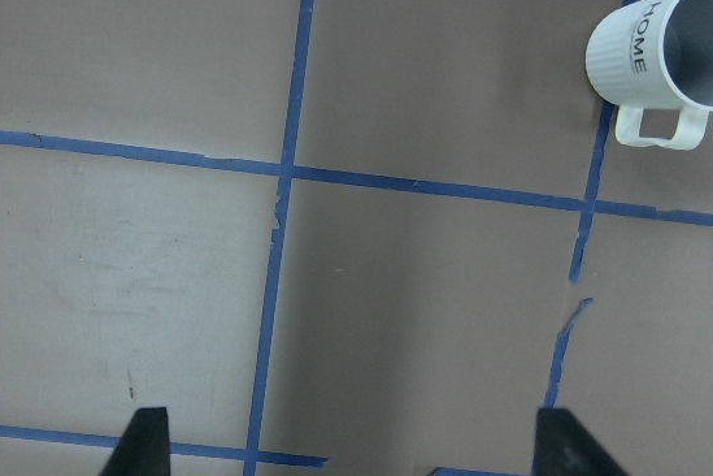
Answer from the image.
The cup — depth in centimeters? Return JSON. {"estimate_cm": 37.3}
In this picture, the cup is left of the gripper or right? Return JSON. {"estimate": "right"}
